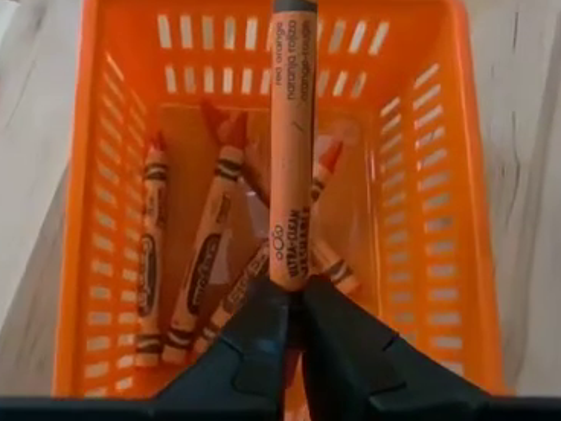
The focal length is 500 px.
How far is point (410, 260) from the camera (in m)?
0.170
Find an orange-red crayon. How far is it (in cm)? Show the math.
Pixel: (179, 339)
Edge pixels: (172, 362), (245, 113)
Span in the image = √((245 - 172)² + (362 - 113)²) = 259 px
True span ≈ 9.5 cm
Distance from the camera = focal length × true span / span in the image = 500 × 9.5 / 259 = 18.3 cm
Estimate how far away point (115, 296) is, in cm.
14.9
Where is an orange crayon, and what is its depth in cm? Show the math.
Pixel: (156, 163)
Edge pixels: (148, 367), (155, 138)
Span in the image = √((155 - 148)² + (367 - 138)²) = 229 px
True span ≈ 8.1 cm
Distance from the camera = focal length × true span / span in the image = 500 × 8.1 / 229 = 17.7 cm
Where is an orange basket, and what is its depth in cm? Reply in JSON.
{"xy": [176, 35], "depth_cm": 15.8}
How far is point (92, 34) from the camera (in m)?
0.138
